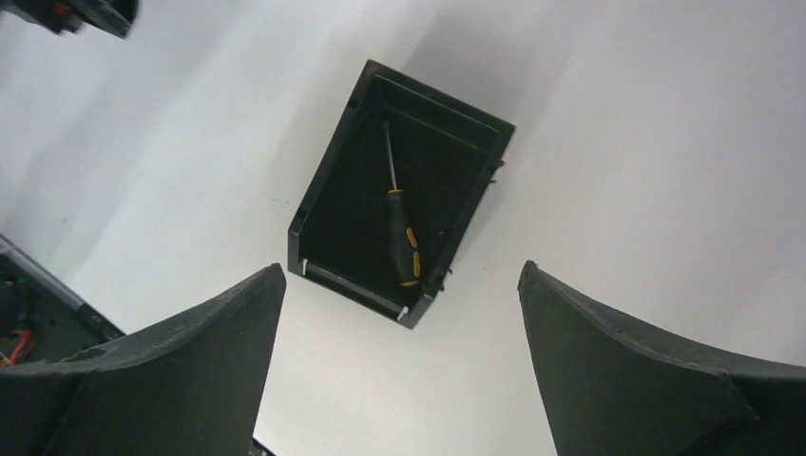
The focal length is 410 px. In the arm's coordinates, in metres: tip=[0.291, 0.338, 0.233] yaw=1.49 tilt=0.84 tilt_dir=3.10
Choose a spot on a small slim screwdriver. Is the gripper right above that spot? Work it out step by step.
Small slim screwdriver: at (404, 251)
Spot straight below the gripper: (413, 235)
Offset right in the image ≈ -0.007 m
Offset up in the image ≈ -0.013 m
Image right, in the arm's axes = (cos(yaw), sin(yaw)) = (cos(1.49), sin(1.49)) = (0.081, 0.997)
Image up, in the arm's axes = (-sin(yaw), cos(yaw)) = (-0.997, 0.081)
Move = offset right * image right + offset up * image up = -0.007 * (0.081, 0.997) + (-0.013) * (-0.997, 0.081) = (0.012, -0.008) m
Goal = tip + move = (0.291, 0.338) + (0.012, -0.008) = (0.303, 0.330) m
Distance to move = sqrt(0.012^2 + (-0.008)^2) = 0.014 m
Lined up (within 0.02 m)? 0.014 < 0.02, so yes
